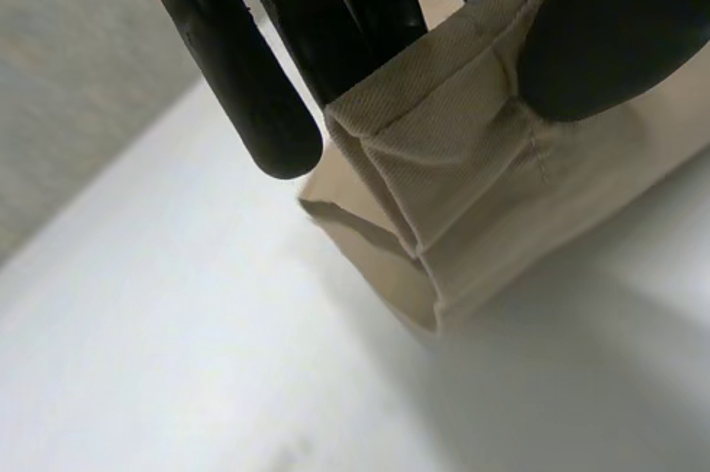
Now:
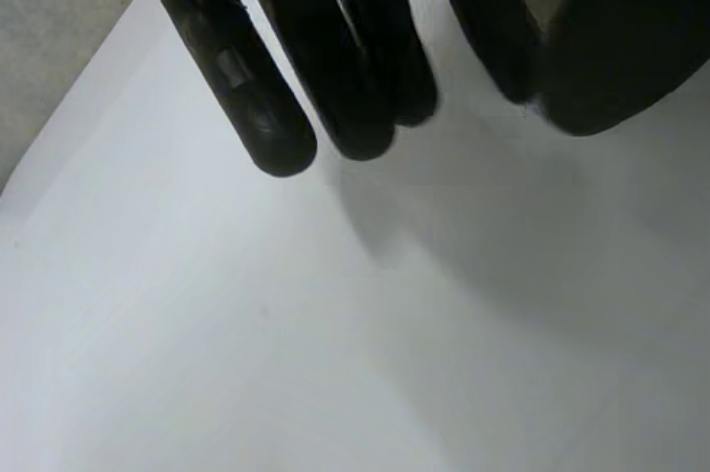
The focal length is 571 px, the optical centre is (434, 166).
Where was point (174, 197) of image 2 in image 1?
[123, 303]
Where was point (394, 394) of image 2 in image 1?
[213, 399]
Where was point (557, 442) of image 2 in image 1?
[267, 408]
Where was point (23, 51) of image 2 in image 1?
[26, 186]
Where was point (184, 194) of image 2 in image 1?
[130, 302]
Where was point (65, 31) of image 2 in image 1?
[62, 173]
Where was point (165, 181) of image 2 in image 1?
[119, 293]
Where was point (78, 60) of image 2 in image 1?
[66, 195]
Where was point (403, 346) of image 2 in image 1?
[223, 378]
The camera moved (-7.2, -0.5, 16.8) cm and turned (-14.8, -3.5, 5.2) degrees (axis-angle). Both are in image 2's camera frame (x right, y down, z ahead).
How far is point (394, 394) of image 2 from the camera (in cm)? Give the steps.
Same point in image 1: (213, 399)
Lens distortion: small
With the camera's turn undone = (213, 399) rotated by (14.8, 3.5, -5.2) degrees = (280, 253)
Disparity in y = 253 - 394 = -141 px
Pixels from centre = 253 - 166 = 87 px
Depth = (focal length × move down - pixels from centre × move ahead) / disparity = (571 × (-0.5) - 87 × 16.8) / (-141) = (-285.5 - 1461.6) / (-141) = -1747.1 / (-141) = 12.4 cm
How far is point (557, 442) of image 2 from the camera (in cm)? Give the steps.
Same point in image 1: (267, 408)
Lens distortion: small
With the camera's turn undone = (267, 408) rotated by (14.8, 3.5, -5.2) degrees = (329, 257)
Disparity in x = 329 - 557 = -228 px
Pixels from centre = 329 - 434 = -105 px
Depth = (focal length × move right - pixels from centre × move ahead) / disparity = (571 × (-7.2) - (-105) × 16.8) / (-228) = (-4111.2 - (-1764)) / (-228) = -2347.2 / (-228) = 10.3 cm
